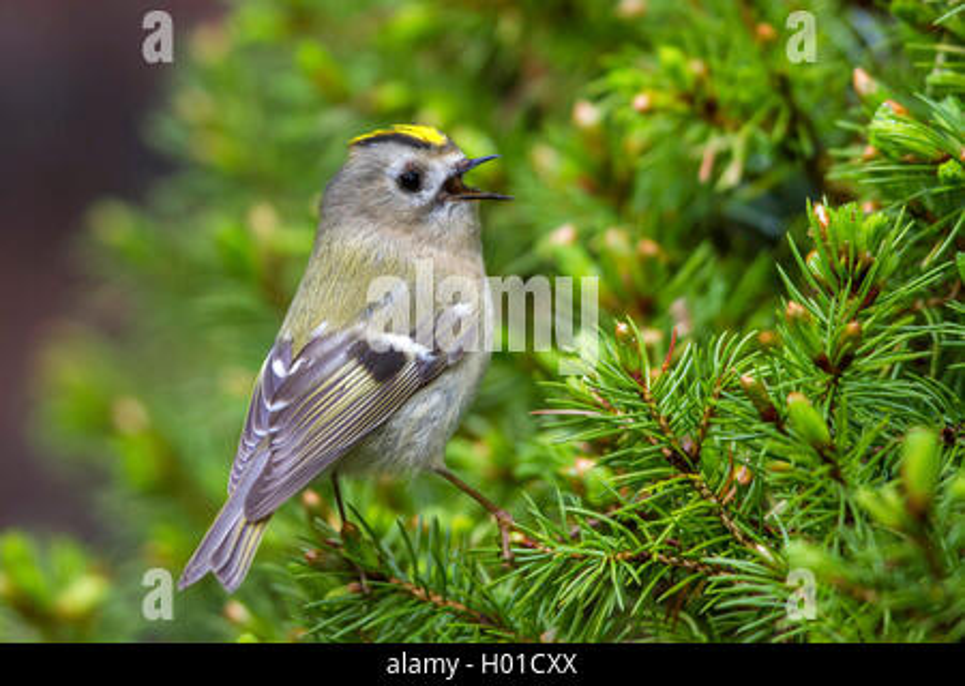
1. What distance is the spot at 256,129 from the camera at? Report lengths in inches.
Around 12.2 in.
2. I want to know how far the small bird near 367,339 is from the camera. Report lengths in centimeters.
Around 25.1 cm.
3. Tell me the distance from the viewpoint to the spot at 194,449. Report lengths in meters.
Around 0.285 m.
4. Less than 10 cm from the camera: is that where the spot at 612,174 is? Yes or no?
No.
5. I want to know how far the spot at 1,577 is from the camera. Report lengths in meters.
Around 0.232 m.
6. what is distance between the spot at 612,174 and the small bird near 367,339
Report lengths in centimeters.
Around 4.9 cm.
